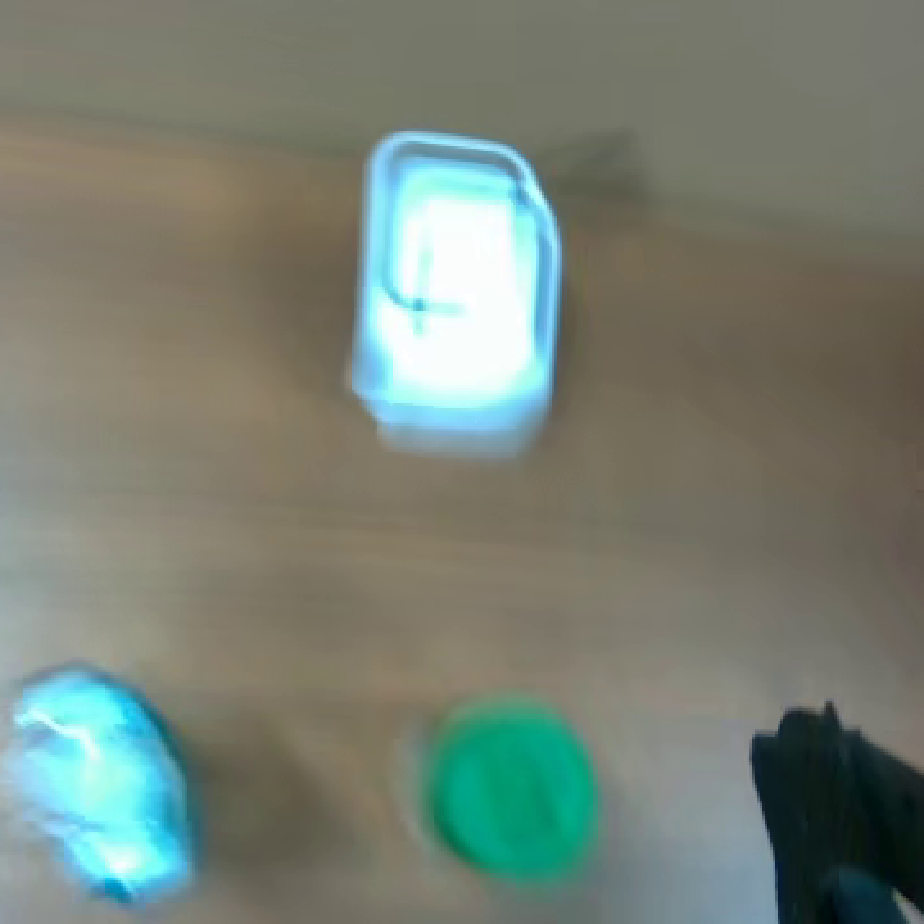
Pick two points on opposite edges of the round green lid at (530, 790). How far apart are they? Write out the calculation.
Physical size ≈ 6.9 cm
Edges: (424, 790), (596, 790)
Size in pixels = 596 − 424 = 172 px
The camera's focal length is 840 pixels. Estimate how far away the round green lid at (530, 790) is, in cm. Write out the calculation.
Distance = focal length × physical size / size in pixels = 840 × 6.9 / 172 = 33.7 cm
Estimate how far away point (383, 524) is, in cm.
44.8
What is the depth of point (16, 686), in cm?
38.8
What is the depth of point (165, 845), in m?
0.247
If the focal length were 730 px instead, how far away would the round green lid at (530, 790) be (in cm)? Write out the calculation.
Distance = focal length × physical size / size in pixels = 730 × 6.9 / 172 = 29.3 cm
